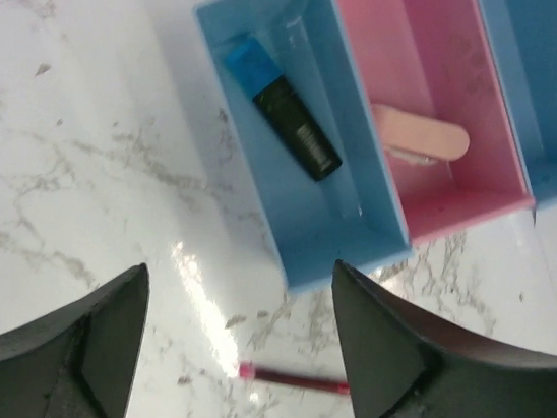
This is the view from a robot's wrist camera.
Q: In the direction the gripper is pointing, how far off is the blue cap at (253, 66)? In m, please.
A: 0.17m
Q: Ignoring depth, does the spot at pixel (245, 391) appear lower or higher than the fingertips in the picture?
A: Lower
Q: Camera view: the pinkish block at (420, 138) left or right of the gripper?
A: Right
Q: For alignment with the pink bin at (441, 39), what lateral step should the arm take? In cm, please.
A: 13cm right
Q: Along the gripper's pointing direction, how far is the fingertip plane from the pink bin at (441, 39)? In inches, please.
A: 7in
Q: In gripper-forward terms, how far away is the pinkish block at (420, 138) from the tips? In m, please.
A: 0.12m
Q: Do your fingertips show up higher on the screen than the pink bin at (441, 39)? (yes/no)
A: No
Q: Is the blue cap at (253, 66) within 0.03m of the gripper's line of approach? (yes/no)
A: Yes
